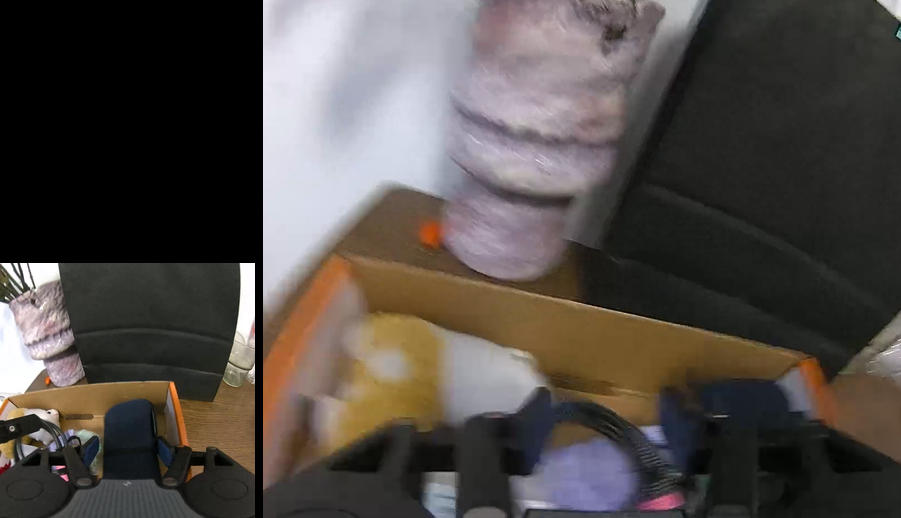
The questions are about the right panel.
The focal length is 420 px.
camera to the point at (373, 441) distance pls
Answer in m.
0.080 meters.
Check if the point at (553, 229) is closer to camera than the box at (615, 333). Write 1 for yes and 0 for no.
0
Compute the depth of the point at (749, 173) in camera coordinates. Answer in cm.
25.9 centimeters.
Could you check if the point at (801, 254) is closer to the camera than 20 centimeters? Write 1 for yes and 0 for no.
0
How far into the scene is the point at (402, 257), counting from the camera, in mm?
323 millimeters.
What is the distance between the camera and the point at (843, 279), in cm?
28.2 centimeters.
